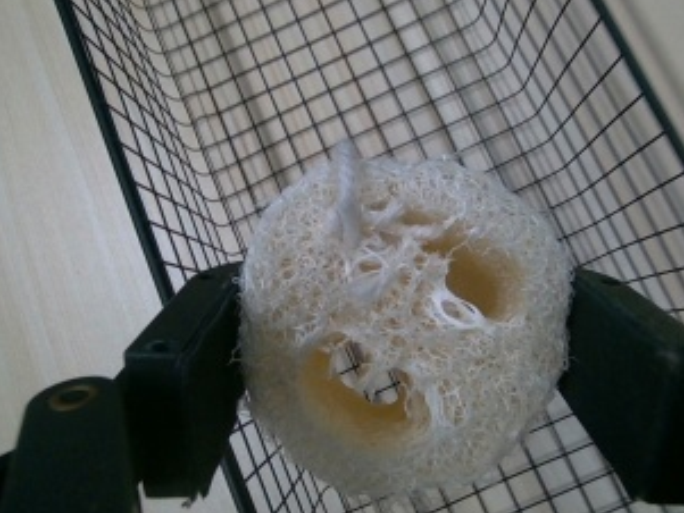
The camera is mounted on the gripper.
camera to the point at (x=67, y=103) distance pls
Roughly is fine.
24 centimetres.
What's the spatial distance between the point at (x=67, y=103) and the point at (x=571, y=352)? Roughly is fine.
25 centimetres.
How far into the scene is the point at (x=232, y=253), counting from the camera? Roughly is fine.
22 centimetres.
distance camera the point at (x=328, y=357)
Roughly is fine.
7 centimetres.
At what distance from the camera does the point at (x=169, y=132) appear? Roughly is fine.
23 centimetres.
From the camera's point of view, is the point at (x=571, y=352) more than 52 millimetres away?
Yes.
